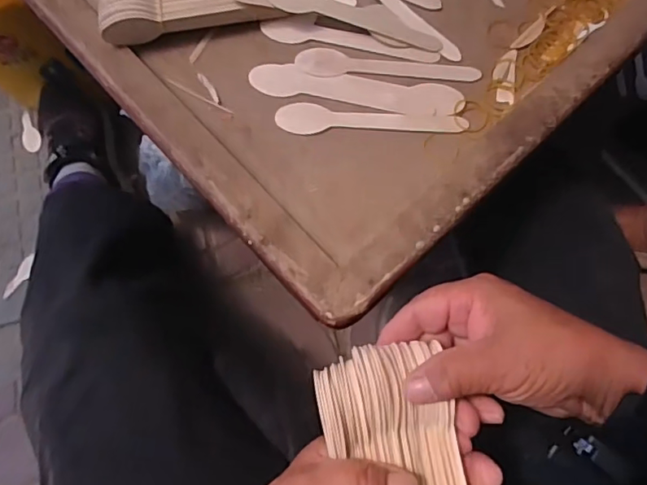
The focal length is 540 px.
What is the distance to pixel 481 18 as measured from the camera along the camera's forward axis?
0.464m

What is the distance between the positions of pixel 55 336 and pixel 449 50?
0.416 m

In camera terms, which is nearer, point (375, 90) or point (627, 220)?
point (375, 90)

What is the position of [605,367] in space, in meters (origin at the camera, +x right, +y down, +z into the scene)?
(0.138, 0.061, 0.260)

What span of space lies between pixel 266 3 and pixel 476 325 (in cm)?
31.8

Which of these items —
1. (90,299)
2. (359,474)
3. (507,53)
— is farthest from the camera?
(90,299)

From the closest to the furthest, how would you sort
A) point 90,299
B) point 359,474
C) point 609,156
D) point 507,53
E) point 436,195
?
point 359,474 < point 436,195 < point 507,53 < point 90,299 < point 609,156

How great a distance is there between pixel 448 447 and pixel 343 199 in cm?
19.7

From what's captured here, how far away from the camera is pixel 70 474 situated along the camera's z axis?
1.390 feet

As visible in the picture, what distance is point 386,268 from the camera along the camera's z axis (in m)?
0.395

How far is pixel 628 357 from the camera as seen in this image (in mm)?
262

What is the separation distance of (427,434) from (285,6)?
35.0cm

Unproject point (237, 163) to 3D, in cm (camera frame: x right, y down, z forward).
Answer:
(-6.8, -6.3, 43.2)

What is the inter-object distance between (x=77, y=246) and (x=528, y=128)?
46.7cm

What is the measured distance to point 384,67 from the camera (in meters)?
0.453

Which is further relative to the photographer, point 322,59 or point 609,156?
point 609,156

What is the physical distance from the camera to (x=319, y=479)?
287 millimetres

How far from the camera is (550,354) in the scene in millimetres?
266

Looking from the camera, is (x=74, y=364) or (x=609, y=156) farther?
(x=609, y=156)

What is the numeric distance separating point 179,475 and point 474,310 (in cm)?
26.5

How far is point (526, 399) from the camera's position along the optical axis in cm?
27.7

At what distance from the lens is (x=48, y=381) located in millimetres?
457

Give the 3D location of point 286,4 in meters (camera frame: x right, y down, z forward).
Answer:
(-0.031, -0.201, 0.449)
